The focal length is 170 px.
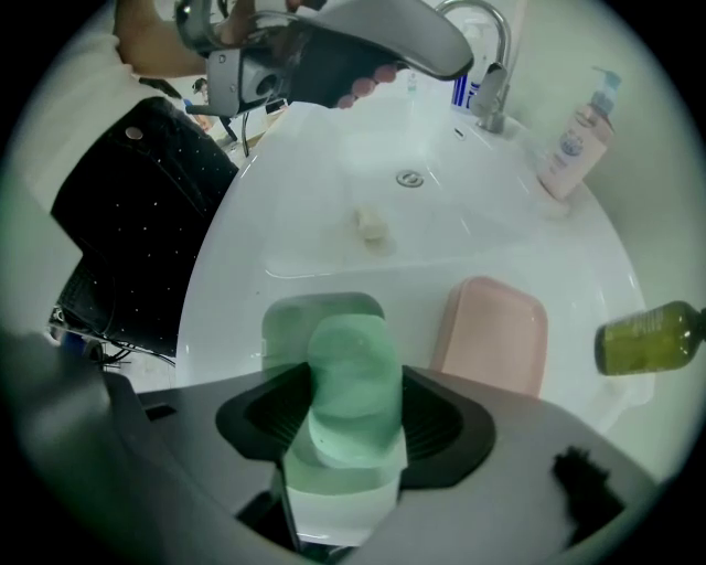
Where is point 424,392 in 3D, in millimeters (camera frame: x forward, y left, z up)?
(66, -32, -51)

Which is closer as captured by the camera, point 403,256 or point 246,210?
point 246,210

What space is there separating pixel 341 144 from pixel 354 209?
0.301m

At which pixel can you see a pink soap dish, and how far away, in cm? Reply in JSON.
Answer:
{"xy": [492, 337], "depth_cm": 8.8}

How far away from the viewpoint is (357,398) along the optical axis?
0.083 meters

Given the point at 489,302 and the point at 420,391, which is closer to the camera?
the point at 420,391

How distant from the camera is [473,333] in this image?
93 millimetres

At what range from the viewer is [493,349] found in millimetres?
83

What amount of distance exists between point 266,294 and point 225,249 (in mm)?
68

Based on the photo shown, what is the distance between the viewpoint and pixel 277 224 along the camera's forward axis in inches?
7.21

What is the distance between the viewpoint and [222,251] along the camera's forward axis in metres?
0.137

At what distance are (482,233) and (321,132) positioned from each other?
48.0 centimetres

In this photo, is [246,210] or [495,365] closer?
[495,365]

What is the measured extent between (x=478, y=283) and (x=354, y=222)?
0.238 m

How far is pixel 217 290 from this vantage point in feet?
0.403

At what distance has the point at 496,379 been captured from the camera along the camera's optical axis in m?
0.073

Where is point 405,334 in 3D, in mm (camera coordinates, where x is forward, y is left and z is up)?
(102, -33, -33)

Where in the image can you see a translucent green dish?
(289, 321)

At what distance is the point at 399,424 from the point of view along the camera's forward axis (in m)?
0.079
